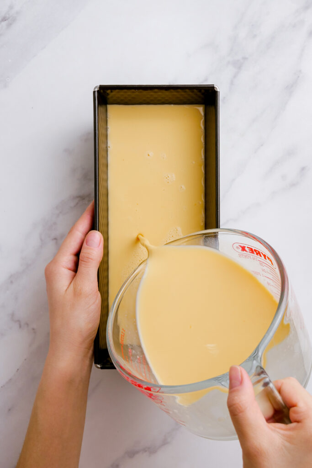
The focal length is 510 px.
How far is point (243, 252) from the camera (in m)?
0.44
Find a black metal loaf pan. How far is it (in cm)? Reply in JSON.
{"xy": [102, 169], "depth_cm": 50.2}
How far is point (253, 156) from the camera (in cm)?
55.7
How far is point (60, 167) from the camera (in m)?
0.56
